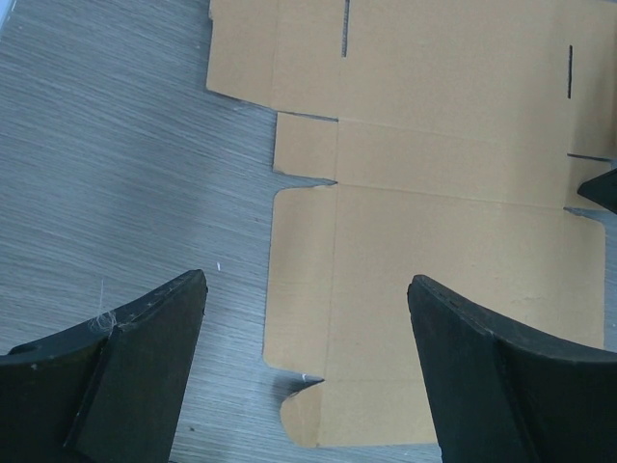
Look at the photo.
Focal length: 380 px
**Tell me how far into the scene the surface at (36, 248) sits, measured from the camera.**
0.300 metres

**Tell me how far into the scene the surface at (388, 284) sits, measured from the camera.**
0.357 metres

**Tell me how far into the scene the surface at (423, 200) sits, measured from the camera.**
0.368 metres

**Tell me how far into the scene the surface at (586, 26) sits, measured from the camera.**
0.413 metres

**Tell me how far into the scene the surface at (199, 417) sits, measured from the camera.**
0.321 metres

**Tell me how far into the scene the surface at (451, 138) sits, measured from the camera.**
0.376 metres

